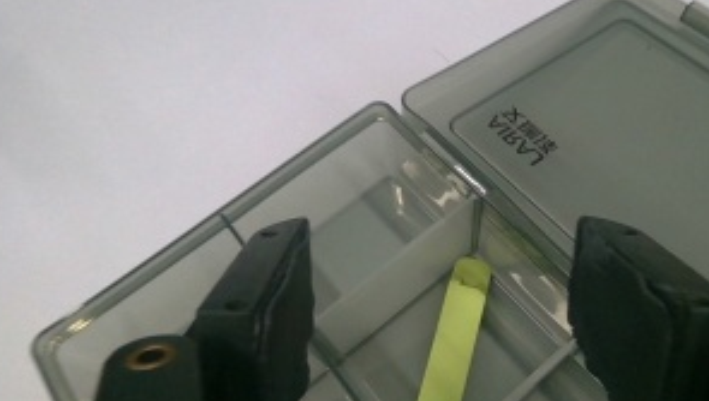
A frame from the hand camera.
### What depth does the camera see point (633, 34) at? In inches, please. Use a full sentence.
From the viewpoint of this photo, point (633, 34) is 8.4 inches away.

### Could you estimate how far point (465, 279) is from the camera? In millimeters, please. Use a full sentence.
The z-distance from the camera to point (465, 279) is 173 millimeters.

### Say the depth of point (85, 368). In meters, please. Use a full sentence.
Point (85, 368) appears at a camera distance of 0.160 meters.

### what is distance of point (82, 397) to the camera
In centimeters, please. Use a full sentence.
Seen from the camera, point (82, 397) lies at a depth of 15.2 centimeters.

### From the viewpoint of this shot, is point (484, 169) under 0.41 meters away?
yep

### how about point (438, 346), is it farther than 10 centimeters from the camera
yep

